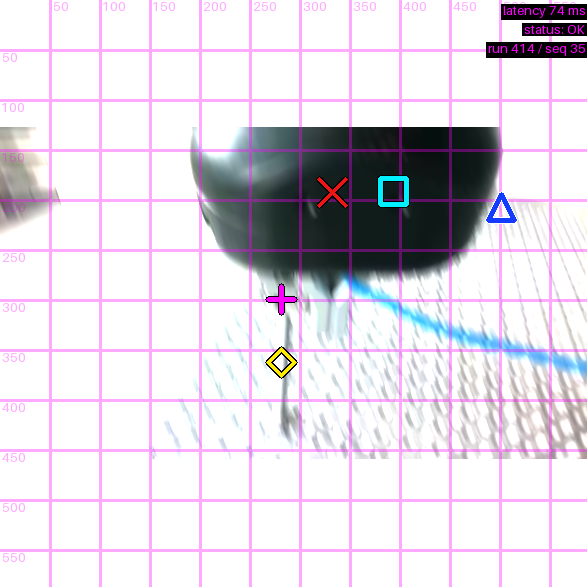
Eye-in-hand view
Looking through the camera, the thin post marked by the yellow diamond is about 10.5 inches away.
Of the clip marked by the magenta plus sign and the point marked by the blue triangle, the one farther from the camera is the point marked by the blue triangle.
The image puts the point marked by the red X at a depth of 3.0 inches.
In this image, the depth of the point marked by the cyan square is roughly 3.0 inches.
